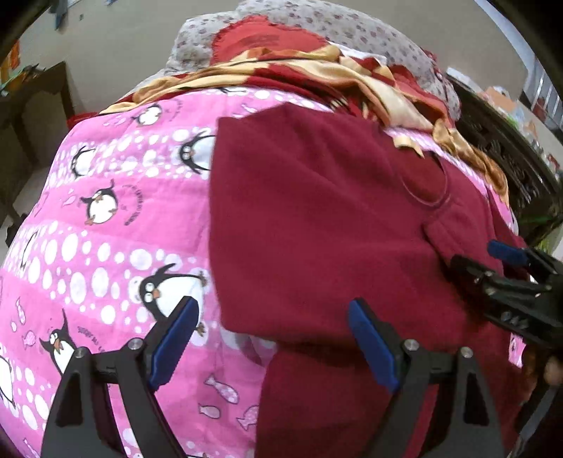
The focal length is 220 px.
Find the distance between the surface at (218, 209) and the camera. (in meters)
0.141
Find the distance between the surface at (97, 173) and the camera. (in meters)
0.171
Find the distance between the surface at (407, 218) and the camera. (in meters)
0.182
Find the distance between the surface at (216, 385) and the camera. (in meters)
0.113
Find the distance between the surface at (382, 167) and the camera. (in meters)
0.186
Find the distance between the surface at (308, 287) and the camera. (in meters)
0.129
